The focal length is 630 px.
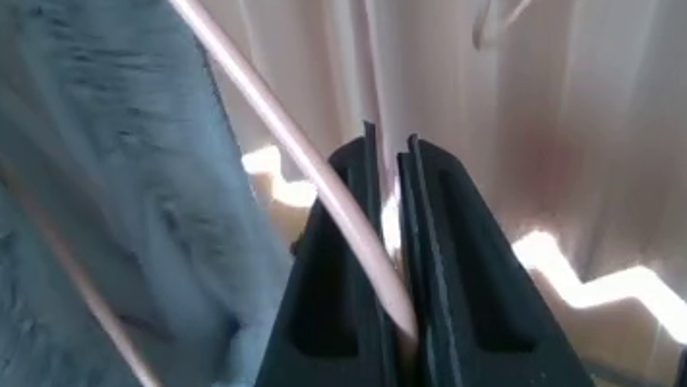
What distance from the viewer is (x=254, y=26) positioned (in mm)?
1103

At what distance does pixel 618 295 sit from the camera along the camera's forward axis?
1.17 m

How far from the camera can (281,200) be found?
4.798ft

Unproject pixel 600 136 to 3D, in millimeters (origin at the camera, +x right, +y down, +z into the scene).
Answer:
(371, -82, 905)

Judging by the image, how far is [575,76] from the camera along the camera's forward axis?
2.890ft

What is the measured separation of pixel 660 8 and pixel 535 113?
272mm

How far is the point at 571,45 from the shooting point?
84.9cm

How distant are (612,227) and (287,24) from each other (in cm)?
64.3

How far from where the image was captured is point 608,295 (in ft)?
3.83

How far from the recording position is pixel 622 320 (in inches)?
45.00

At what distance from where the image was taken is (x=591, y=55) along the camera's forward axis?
2.726 ft

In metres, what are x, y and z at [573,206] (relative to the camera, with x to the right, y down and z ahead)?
(0.386, 0.021, 1.054)

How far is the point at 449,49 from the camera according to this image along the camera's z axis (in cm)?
94.5

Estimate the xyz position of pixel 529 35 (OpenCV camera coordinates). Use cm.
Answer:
(25.3, -21.4, 85.3)

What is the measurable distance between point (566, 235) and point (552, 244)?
0.07 meters

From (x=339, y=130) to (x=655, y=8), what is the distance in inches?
24.24

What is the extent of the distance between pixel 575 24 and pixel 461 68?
182 mm
